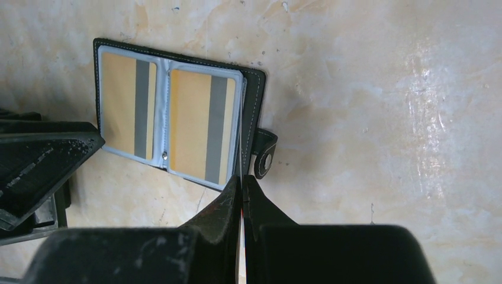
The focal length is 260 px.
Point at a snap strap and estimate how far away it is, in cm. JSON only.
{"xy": [265, 155], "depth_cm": 17.9}
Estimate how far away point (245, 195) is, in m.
0.107
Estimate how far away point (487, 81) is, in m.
0.139
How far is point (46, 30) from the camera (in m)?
0.244
